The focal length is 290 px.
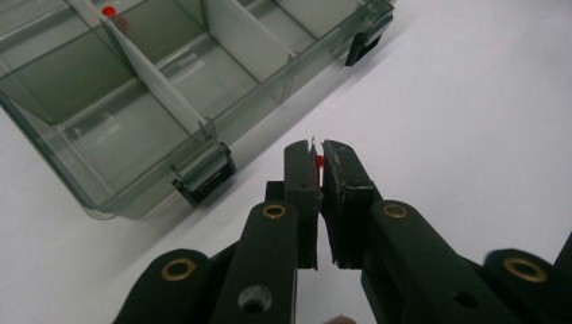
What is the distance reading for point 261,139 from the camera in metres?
0.157

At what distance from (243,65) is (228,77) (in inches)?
0.43

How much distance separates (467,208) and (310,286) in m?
0.098

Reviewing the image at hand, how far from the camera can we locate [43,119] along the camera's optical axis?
0.438ft

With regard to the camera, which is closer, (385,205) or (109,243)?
(385,205)

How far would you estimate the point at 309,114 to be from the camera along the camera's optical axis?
0.166 metres

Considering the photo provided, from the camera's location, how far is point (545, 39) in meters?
0.212

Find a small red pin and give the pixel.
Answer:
[320,161]

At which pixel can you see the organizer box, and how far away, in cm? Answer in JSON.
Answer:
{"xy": [136, 101], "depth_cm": 15.2}

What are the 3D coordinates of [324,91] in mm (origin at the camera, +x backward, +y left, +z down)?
(-172, -23, -41)

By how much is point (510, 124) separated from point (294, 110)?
0.139 meters

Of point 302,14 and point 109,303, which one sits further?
point 302,14

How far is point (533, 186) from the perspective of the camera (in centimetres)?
17.2

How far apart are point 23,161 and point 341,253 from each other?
5.99 inches

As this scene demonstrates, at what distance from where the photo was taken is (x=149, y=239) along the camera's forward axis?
13.4 cm

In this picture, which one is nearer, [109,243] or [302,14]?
[109,243]

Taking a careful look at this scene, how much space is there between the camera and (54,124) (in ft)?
0.458

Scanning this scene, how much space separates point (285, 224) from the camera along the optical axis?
67mm

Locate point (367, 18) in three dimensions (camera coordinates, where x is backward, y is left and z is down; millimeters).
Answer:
(-145, -42, -72)
